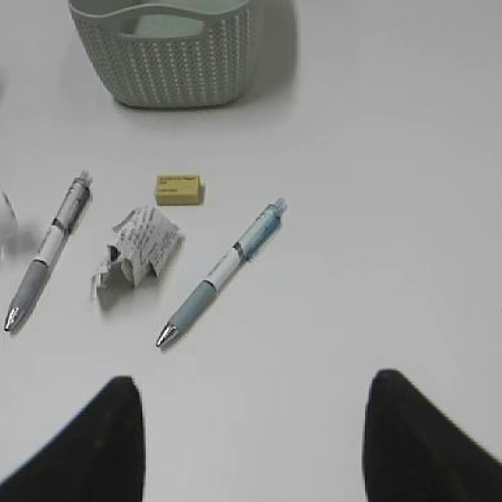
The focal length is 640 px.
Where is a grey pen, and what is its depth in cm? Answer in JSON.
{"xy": [41, 267], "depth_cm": 42.9}
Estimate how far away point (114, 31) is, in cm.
47.2
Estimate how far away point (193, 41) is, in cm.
47.3
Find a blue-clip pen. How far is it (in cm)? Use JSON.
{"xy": [264, 227], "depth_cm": 44.3}
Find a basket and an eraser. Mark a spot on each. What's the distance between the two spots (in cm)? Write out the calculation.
Basket: pixel (179, 52), depth ~ 48.2 cm
Eraser: pixel (174, 189), depth ~ 46.7 cm
Offset in the image plane ~ 10.5 cm
Depth offset = 48.2 - 46.7 = 1.5 cm
Total distance = sqrt(offset in the image plane**2 + depth offset**2) = sqrt(10.5**2 + 1.5**2) = 10.6 cm
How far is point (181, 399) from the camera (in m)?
0.373
